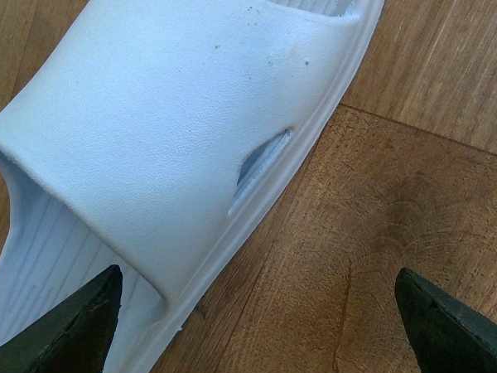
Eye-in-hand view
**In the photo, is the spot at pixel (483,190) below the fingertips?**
no

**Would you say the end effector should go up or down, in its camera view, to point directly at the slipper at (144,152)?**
up

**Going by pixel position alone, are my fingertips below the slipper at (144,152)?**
yes

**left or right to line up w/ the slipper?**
left

